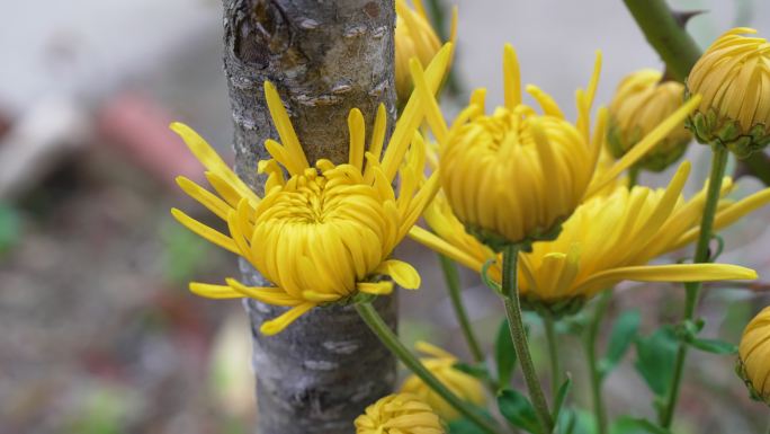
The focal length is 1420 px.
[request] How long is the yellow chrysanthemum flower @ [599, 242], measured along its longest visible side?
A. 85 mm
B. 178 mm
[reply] A
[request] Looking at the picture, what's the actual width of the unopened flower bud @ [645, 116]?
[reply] 21 mm
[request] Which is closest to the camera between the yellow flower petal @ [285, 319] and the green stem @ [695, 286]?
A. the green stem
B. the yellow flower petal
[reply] B
